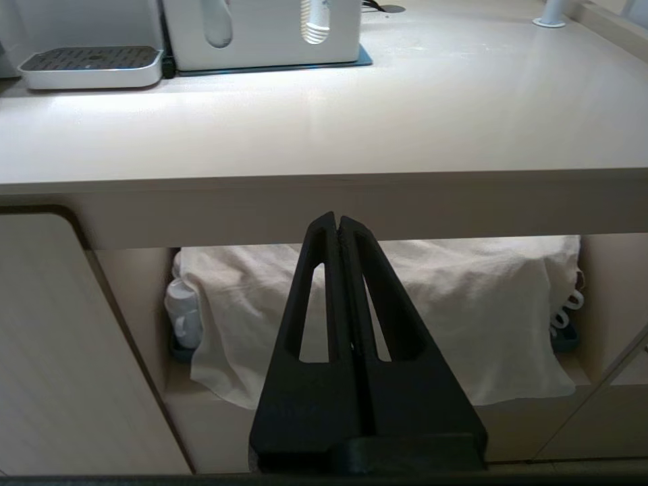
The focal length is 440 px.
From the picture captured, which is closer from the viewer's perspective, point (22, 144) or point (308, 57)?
point (22, 144)

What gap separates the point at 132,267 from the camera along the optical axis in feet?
2.08

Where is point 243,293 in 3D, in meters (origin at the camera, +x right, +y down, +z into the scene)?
(-0.143, 0.088, 0.768)

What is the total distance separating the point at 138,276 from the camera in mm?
659

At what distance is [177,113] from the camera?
1.807 feet

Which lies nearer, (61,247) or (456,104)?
(61,247)

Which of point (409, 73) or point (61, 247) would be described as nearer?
point (61, 247)

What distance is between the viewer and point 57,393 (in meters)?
0.70

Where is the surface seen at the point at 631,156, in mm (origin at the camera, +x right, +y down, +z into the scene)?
(335, -94, 496)

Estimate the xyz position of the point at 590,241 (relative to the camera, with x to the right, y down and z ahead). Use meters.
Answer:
(0.491, -0.003, 0.834)

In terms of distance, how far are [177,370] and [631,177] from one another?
75.6cm

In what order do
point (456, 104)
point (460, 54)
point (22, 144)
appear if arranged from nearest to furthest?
point (22, 144) < point (456, 104) < point (460, 54)

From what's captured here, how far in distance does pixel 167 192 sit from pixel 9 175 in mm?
166

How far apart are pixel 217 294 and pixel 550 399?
67.3 cm

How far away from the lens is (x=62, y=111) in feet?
1.80

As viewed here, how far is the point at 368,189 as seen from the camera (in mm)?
470

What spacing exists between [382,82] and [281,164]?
0.843 ft

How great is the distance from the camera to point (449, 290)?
782 mm

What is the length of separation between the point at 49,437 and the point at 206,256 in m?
0.47

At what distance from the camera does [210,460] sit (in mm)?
966

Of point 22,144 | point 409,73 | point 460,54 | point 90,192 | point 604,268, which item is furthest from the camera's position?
point 604,268

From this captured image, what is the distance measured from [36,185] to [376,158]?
1.165ft

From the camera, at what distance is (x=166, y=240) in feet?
1.65
